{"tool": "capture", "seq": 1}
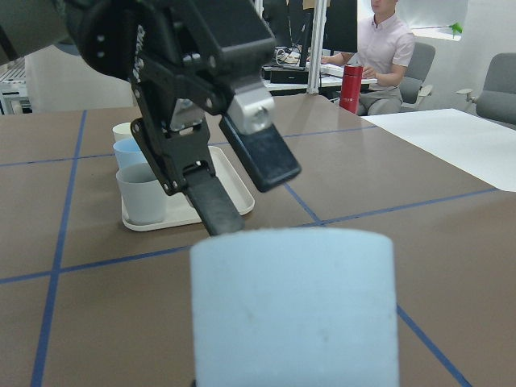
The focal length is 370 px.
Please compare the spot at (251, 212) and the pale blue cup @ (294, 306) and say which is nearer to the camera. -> That's the pale blue cup @ (294, 306).
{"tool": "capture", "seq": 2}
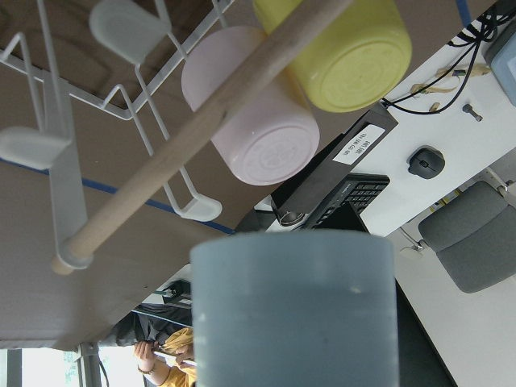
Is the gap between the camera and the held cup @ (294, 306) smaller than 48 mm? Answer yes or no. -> no
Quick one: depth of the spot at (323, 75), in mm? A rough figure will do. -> The depth is 185 mm.
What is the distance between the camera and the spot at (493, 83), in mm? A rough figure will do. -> 708 mm, roughly.
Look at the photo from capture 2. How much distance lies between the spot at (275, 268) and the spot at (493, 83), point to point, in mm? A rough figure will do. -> Somewhere around 783 mm.
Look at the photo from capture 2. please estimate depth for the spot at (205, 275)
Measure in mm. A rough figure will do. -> Maybe 116 mm.
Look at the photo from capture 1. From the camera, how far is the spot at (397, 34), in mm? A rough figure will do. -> Depth: 2245 mm.
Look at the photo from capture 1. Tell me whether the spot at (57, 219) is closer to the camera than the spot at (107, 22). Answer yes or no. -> no
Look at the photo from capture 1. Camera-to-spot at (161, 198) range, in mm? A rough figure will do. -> Roughly 590 mm.
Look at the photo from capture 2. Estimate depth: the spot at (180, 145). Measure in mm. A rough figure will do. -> Roughly 165 mm from the viewpoint.
